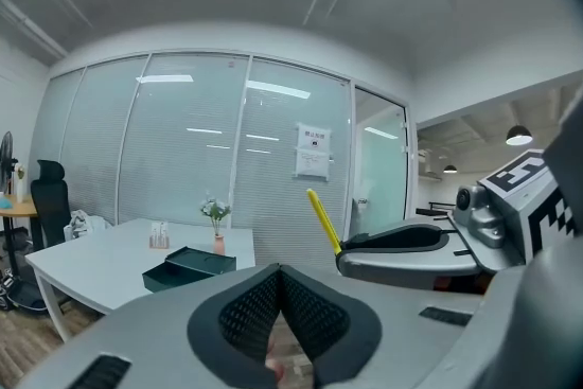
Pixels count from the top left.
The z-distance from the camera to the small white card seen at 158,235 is 0.71 meters.
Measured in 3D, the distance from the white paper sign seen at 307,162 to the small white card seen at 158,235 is 1.26 meters.
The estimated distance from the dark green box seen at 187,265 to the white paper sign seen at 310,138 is 1.35 meters.
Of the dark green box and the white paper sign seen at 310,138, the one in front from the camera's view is the dark green box.
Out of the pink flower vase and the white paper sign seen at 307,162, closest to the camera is the pink flower vase.
